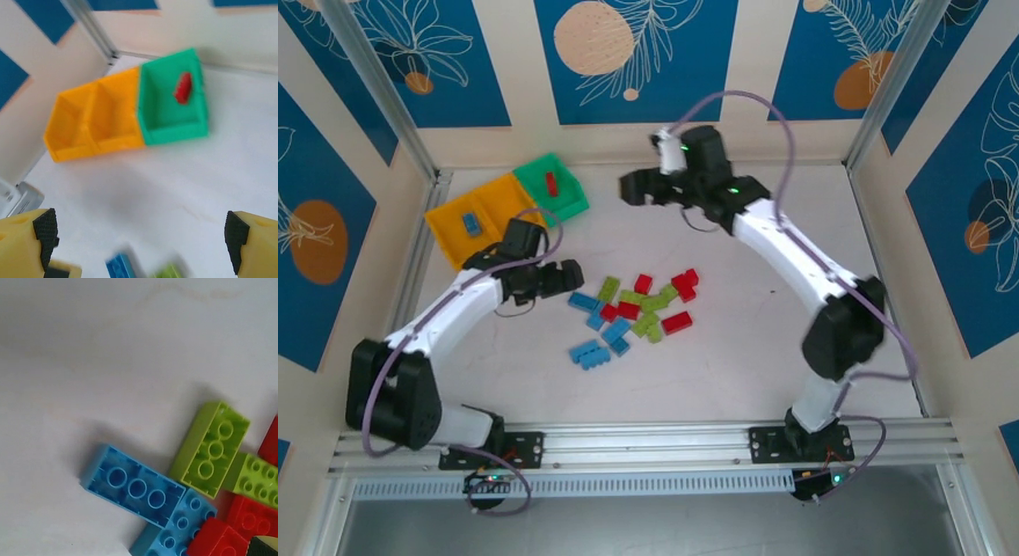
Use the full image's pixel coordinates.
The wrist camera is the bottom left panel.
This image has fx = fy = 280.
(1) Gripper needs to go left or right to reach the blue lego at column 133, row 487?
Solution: Right.
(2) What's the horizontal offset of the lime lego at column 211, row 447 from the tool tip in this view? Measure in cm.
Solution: From here, 7.1cm to the right.
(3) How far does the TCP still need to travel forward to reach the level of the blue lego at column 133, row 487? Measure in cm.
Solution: About 8.5cm.
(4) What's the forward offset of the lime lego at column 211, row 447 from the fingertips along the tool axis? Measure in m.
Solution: It's 0.113m.
